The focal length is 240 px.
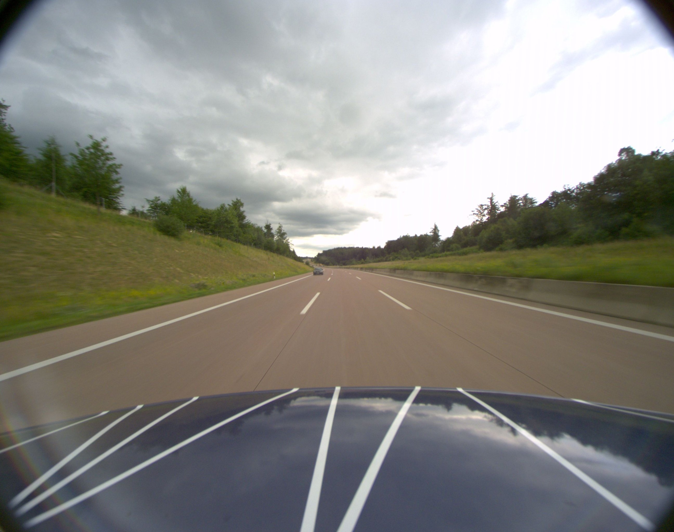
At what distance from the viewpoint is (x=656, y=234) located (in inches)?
1181

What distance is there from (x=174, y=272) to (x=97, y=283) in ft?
23.5

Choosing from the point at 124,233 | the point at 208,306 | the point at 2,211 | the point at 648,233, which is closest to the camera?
the point at 208,306

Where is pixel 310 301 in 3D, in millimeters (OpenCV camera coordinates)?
(-1280, 1545, 10973)

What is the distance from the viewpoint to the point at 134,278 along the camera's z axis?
1582 centimetres

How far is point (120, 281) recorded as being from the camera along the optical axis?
577 inches

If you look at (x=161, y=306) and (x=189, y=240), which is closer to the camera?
(x=161, y=306)

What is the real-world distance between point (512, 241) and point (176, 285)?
259 ft

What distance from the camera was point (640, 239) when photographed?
3091cm

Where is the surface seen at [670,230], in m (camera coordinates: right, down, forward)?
(44.31, -5.11, 31.56)

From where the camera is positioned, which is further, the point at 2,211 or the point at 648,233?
the point at 648,233

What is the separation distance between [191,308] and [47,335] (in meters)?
4.08

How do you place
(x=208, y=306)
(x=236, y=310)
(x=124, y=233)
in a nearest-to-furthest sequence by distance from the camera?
(x=236, y=310)
(x=208, y=306)
(x=124, y=233)

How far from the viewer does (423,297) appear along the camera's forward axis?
11208 millimetres

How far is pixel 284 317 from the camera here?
787 cm

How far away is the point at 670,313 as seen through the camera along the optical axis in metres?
5.01

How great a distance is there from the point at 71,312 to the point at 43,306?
1.62m

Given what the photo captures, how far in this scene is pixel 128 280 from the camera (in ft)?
50.1

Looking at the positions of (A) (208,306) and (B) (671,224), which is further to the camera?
(B) (671,224)

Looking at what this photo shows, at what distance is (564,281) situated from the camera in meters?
7.70

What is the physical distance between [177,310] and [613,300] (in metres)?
14.5

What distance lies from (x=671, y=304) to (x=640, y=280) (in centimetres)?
121

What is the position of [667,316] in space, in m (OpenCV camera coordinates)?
(7.05, 1.03, 5.07)
